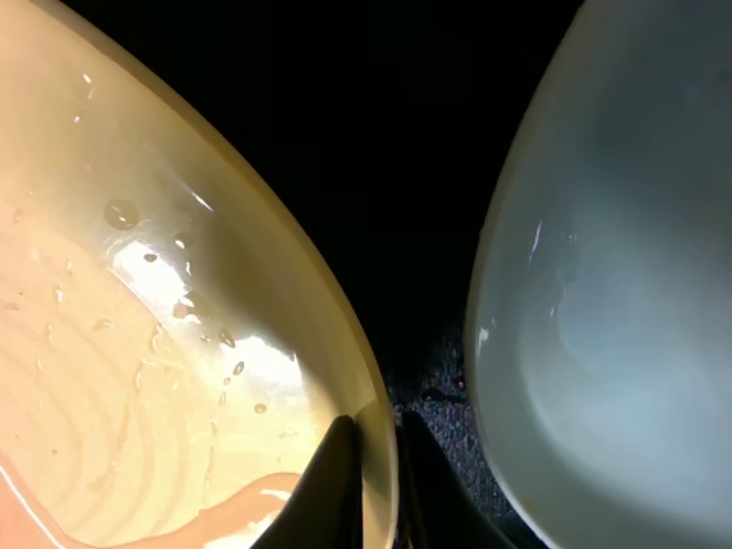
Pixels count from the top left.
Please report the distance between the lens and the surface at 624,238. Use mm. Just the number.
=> 90
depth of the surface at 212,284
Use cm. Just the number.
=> 9.6
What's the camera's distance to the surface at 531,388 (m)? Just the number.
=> 0.105
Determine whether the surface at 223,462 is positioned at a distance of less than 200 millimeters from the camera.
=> Yes
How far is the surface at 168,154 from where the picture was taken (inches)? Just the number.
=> 3.2
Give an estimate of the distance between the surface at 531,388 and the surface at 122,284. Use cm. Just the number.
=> 8.4
